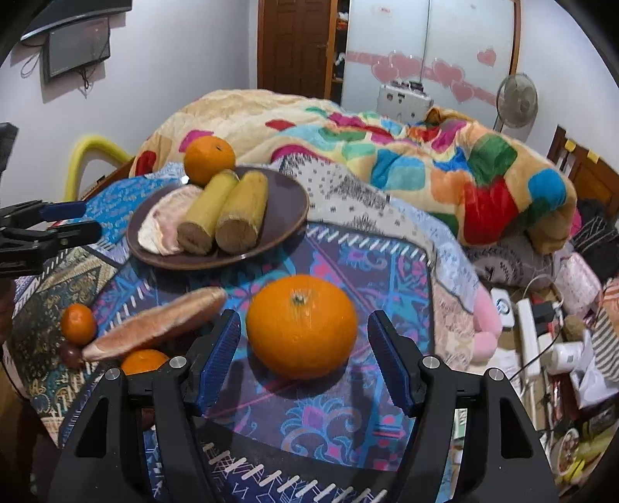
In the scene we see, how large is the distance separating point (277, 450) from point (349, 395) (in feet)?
0.17

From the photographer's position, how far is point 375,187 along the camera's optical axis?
1.484 feet

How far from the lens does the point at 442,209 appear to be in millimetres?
401

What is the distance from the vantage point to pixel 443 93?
1.31 meters

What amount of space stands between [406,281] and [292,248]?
0.10 metres

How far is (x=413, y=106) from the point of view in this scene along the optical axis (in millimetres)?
1219

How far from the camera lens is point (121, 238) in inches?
8.66

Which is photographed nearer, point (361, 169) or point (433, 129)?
point (361, 169)

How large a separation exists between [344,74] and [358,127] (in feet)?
4.11

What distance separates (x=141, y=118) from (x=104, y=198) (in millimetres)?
1319

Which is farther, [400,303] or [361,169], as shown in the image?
[361,169]

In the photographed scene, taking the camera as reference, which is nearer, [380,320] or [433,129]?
[380,320]

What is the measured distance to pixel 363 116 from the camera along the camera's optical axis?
0.86m

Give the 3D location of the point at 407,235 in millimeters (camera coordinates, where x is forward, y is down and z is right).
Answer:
(228, -22, 107)

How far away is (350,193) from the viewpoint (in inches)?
12.29

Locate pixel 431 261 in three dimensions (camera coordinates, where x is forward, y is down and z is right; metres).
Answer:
(0.217, 0.005, 0.130)

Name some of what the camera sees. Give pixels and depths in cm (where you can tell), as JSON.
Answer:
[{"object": "large orange", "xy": [302, 325], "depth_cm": 11.3}, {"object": "power strip", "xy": [530, 329]}, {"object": "dark brown plate", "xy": [286, 205], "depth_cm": 23.6}, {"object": "pomelo wedge", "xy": [155, 228], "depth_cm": 19.0}]

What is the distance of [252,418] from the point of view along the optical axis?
11.2 centimetres
